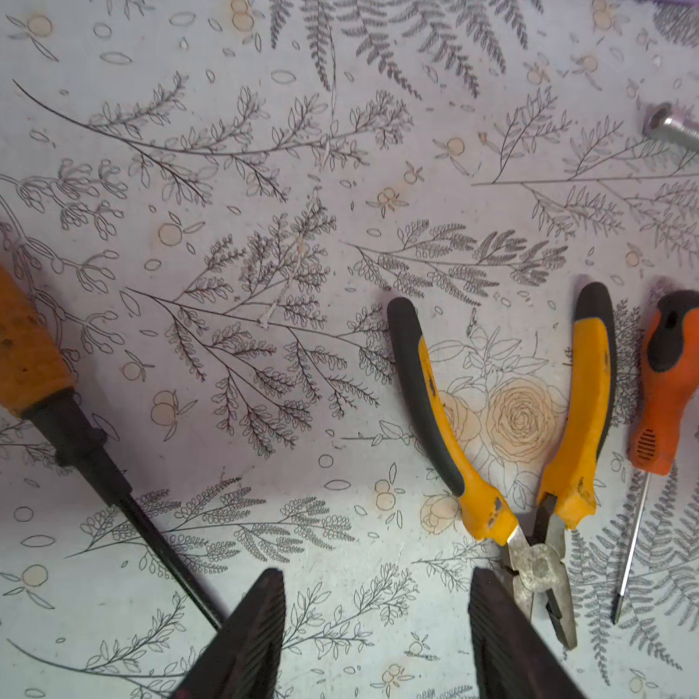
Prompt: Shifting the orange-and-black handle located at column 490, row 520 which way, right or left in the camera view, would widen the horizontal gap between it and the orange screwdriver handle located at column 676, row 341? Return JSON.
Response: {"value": "left"}

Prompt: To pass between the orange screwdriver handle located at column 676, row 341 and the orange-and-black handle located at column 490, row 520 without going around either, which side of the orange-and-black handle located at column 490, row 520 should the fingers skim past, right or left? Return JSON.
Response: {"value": "right"}

